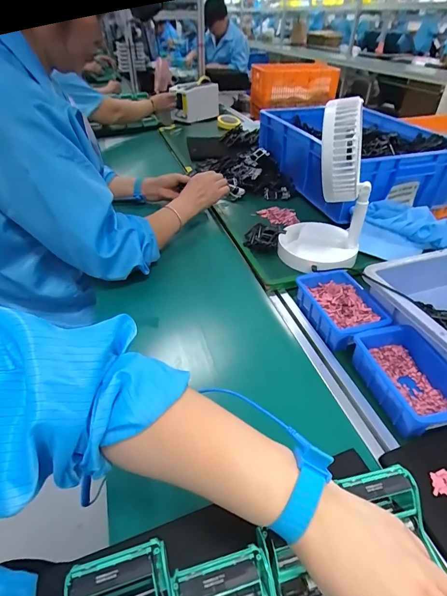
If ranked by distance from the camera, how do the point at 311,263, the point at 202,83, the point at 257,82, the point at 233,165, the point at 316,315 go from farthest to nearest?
the point at 257,82 → the point at 202,83 → the point at 233,165 → the point at 311,263 → the point at 316,315

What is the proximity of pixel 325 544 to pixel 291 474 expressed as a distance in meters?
0.050

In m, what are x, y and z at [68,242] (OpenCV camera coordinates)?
(-0.261, -0.094, 0.574)

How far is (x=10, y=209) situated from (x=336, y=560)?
0.633 m

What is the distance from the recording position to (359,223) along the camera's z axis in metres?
0.623

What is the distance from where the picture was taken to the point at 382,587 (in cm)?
22.8

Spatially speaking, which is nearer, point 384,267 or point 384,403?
point 384,403

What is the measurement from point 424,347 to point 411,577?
0.316 m

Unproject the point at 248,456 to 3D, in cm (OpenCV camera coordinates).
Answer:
(1.9, 12.4, 26.6)

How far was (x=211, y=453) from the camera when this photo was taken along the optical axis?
0.867ft

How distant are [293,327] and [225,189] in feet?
1.246

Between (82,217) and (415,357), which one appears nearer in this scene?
(415,357)

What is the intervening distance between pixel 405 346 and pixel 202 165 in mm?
802

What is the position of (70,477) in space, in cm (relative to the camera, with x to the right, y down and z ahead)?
(-12.3, 14.5, 27.4)

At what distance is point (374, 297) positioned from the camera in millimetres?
552

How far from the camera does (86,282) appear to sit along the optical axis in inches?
27.57

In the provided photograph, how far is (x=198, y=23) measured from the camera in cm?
139.5

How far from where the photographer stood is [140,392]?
26.7cm

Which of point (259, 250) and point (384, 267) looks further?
point (259, 250)

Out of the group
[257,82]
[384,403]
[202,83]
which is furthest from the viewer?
[257,82]

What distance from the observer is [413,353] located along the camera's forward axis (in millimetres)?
491

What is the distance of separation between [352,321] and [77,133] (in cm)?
54.9

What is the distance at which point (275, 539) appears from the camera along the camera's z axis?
0.275 meters
